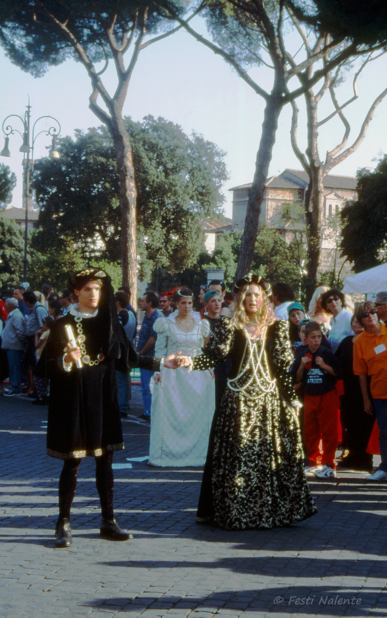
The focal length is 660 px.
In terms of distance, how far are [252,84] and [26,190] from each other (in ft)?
46.4

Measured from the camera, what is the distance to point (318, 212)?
23.8m

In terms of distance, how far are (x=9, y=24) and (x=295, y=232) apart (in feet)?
55.6

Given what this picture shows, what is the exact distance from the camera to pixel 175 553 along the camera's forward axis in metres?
4.23

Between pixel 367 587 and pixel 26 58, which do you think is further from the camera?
pixel 26 58

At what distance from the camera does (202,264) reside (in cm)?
5522

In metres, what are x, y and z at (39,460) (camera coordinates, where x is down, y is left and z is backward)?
(1.63, 1.66, -7.08)

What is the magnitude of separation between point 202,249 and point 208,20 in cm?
2759

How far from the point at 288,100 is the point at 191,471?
10430 mm

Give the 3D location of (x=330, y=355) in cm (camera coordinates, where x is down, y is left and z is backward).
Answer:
(47, -139, -666)

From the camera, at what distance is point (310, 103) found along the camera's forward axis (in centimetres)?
2294

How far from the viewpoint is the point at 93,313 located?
4.46 metres

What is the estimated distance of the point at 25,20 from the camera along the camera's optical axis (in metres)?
16.7

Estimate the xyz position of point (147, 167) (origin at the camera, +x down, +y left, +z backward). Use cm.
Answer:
(-782, 253, -3644)

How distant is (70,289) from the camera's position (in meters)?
4.58

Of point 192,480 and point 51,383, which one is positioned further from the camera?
point 192,480

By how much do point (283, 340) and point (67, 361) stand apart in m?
1.63

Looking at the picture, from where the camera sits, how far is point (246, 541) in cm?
448

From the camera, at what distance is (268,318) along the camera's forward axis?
4938 millimetres

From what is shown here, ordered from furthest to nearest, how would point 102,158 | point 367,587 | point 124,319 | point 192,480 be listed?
point 102,158 > point 124,319 > point 192,480 > point 367,587

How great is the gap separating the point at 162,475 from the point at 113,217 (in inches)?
1276

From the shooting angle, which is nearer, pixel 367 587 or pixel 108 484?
pixel 367 587

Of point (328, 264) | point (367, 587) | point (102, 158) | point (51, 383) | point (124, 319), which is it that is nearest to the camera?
point (367, 587)
